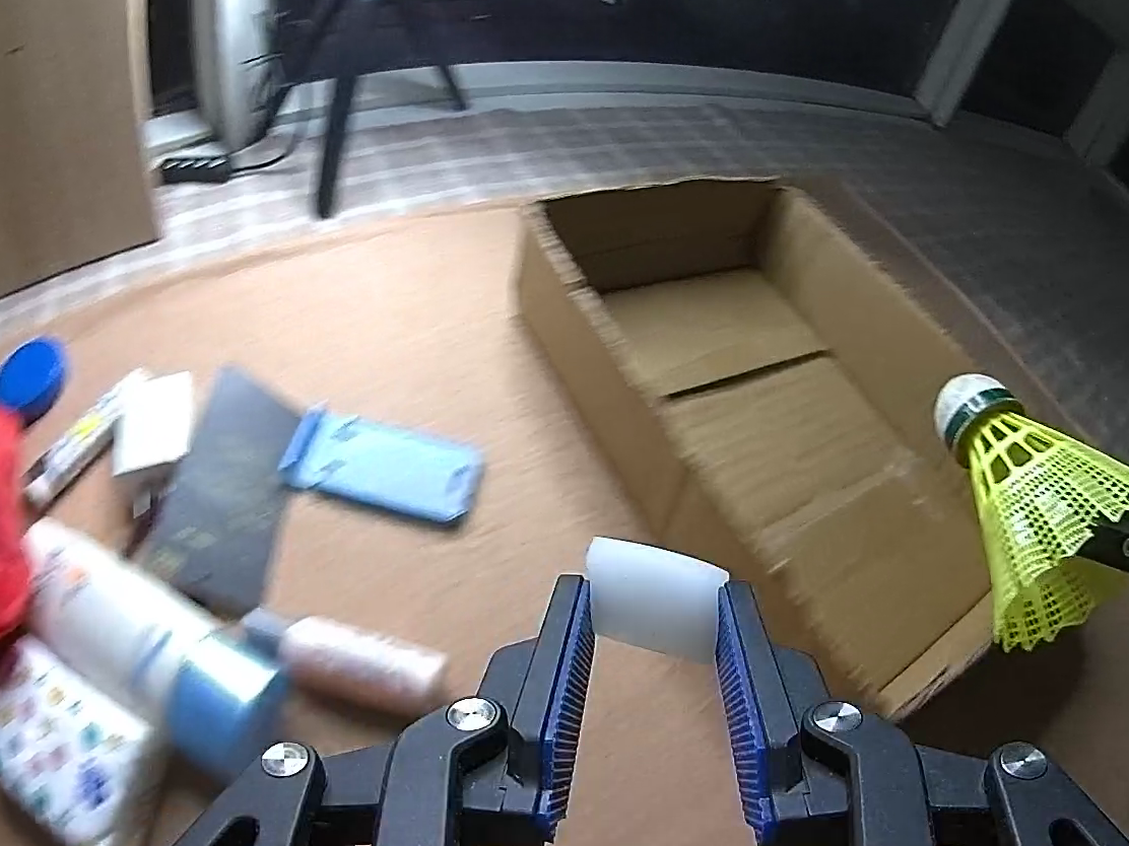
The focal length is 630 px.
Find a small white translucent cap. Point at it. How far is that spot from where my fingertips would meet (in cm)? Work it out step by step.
Where the fingertips would meet: at (650, 591), depth: about 13.1 cm
Small white translucent cap: at (652, 597), depth: about 11.4 cm
Ahead = object depth - fingertip depth = 11.4 - 13.1 = -1.7 cm
Right of the fingertips: about 0.0 cm
Down from the fingertips: about -0.3 cm
Distance = sqrt(ahead^2 + right^2 + down^2) = sqrt((-1.7)^2 + 0.0^2 + (-0.3)^2) = 1.7 cm
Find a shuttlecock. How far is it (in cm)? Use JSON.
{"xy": [1042, 488], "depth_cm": 13.4}
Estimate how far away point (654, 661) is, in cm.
21.9
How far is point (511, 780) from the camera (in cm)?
7.0
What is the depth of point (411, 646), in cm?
19.9
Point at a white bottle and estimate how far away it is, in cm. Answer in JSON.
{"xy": [155, 671], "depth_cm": 13.8}
